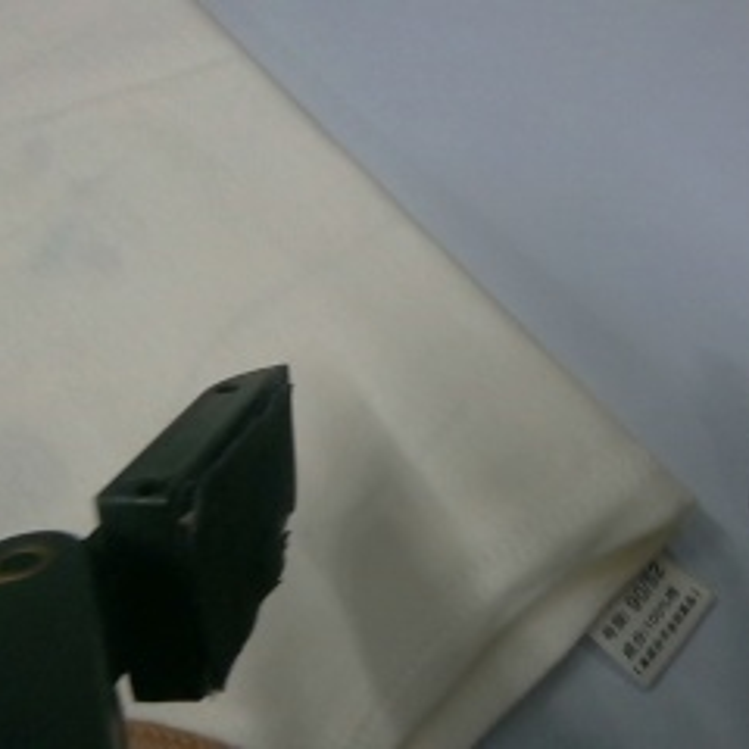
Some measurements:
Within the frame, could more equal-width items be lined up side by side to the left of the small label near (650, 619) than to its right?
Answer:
yes
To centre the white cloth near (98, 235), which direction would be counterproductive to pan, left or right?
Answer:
right
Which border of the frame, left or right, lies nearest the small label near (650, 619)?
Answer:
right
